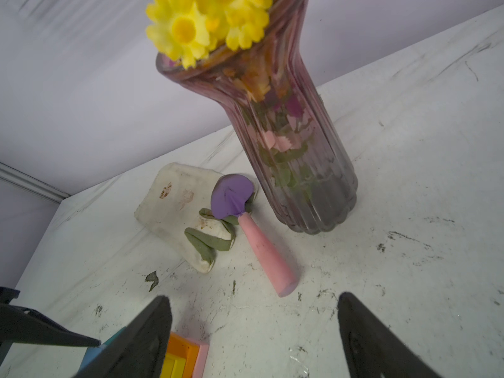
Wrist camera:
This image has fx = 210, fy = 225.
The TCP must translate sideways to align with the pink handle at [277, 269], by 2.9 cm right.
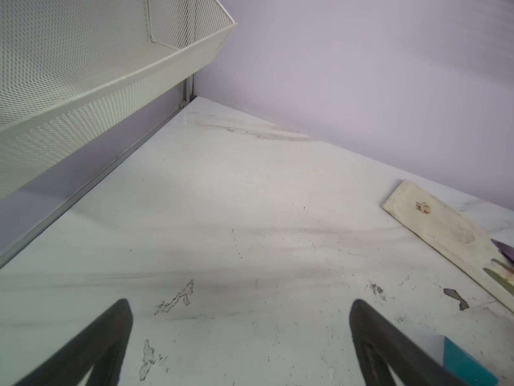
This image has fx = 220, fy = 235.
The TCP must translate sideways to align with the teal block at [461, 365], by 22.9 cm right.
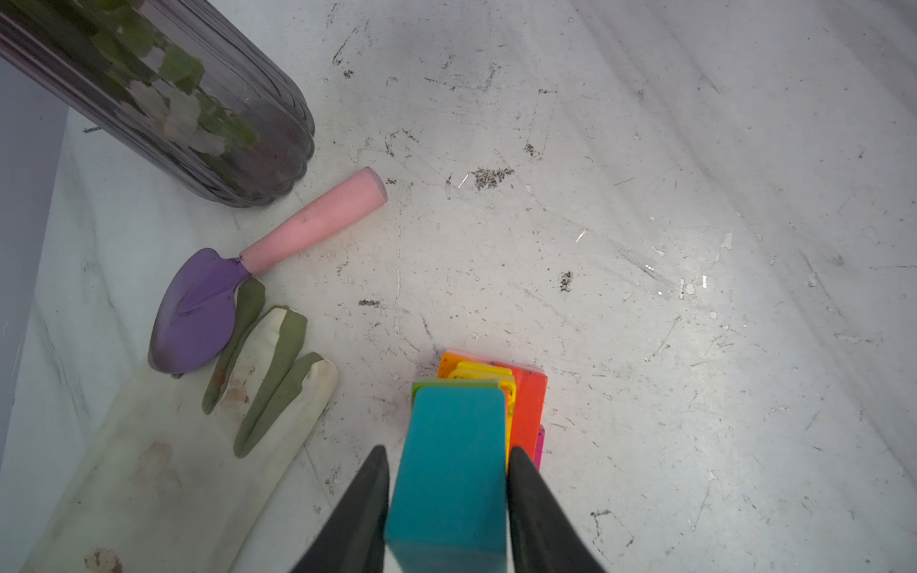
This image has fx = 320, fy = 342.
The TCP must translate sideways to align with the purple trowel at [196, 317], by 16.4 cm left.
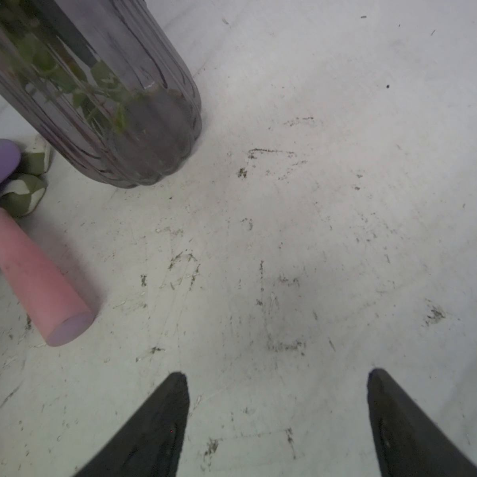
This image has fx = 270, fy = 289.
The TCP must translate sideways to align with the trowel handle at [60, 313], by 12.1 cm left.
